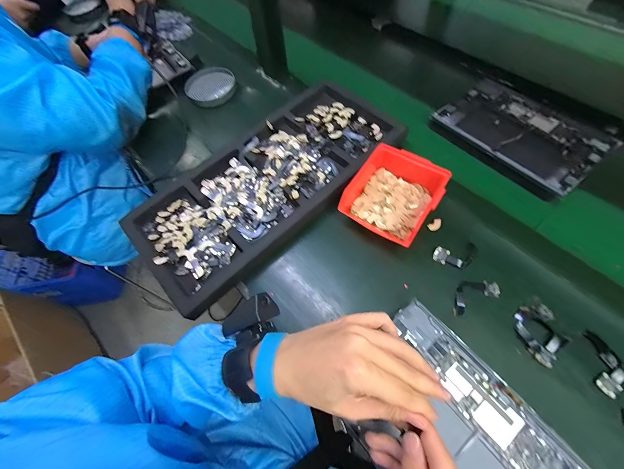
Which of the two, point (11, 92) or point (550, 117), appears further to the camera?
point (550, 117)

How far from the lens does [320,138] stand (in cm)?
53.3

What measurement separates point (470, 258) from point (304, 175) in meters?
0.299

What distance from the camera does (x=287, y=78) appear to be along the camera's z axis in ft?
2.131

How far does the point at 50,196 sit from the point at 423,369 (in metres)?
0.745

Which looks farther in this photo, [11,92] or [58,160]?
[58,160]

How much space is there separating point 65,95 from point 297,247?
17.96 inches

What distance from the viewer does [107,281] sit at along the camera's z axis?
1.076 metres

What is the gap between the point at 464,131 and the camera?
51.8 centimetres

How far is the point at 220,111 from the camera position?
63.4 centimetres

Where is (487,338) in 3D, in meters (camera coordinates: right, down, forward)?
(0.232, 0.137, 0.368)

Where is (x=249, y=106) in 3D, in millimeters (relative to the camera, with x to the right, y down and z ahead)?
(-144, -293, 638)

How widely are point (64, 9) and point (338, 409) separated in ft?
4.396

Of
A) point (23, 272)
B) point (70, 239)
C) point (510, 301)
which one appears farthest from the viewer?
point (23, 272)

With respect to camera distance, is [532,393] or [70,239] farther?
[70,239]

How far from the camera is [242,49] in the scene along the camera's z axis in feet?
2.394

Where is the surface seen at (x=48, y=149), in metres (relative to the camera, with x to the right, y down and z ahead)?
(-0.480, -0.154, 0.509)

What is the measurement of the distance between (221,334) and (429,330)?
25.7 centimetres

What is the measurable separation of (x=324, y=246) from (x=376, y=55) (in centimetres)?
81.4

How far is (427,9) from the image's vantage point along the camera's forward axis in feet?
3.010

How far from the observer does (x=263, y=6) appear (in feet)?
1.751

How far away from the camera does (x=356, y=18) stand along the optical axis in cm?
86.3

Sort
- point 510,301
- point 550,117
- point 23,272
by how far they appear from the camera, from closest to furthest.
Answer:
point 510,301
point 550,117
point 23,272
